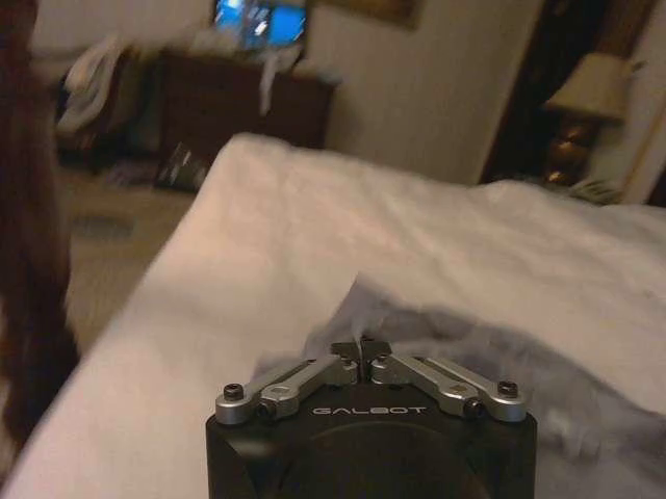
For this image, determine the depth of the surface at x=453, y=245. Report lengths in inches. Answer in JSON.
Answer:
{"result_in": 37.4}
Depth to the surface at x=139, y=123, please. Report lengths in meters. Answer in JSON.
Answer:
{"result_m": 3.269}
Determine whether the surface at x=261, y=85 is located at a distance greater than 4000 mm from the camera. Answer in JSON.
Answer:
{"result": false}
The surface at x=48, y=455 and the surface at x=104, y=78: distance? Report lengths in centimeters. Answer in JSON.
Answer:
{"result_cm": 277.1}
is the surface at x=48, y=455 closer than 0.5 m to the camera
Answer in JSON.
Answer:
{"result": true}
